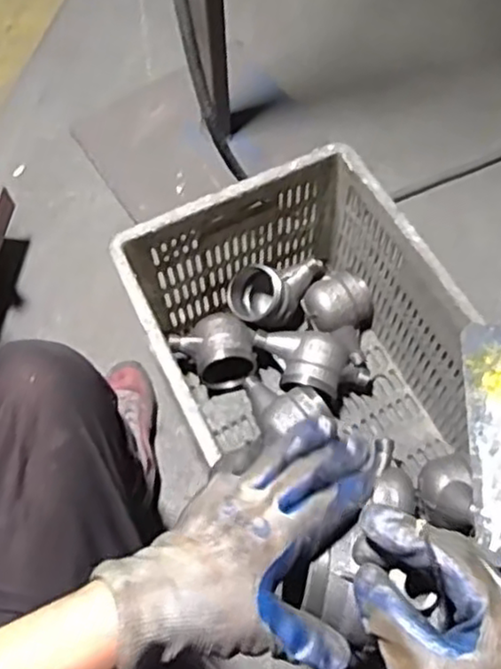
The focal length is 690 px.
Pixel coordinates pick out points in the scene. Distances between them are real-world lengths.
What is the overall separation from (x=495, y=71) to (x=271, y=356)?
2.407 feet

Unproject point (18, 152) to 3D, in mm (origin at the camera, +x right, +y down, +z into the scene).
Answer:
(-393, -314, 1175)

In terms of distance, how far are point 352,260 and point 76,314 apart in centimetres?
41.2

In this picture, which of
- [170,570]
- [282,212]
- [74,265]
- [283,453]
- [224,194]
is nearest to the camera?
[170,570]

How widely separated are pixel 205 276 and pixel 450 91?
2.059 ft

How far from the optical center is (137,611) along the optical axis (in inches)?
15.25

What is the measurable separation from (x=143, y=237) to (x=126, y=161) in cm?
40.0

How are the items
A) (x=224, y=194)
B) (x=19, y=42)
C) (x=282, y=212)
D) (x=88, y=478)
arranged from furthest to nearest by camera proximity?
1. (x=19, y=42)
2. (x=282, y=212)
3. (x=224, y=194)
4. (x=88, y=478)

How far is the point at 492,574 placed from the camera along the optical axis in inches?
14.14

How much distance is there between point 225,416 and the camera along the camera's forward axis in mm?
973

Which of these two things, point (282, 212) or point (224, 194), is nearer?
point (224, 194)

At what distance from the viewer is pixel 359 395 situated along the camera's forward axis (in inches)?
38.93

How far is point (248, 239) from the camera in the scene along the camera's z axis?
0.92 meters

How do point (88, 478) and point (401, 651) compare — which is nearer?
point (401, 651)

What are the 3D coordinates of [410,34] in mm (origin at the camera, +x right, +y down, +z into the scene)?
(313, -591, 1279)

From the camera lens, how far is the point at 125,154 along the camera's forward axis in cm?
114.8

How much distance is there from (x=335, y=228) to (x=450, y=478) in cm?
36.8

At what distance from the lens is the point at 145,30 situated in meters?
1.27

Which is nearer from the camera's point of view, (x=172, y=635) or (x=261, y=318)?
(x=172, y=635)

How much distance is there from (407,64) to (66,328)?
78.6 centimetres

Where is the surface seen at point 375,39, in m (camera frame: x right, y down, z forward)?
(0.243, -0.575, 1.271)

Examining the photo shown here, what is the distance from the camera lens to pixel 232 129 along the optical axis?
3.814 ft

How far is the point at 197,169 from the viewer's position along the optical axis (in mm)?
1135
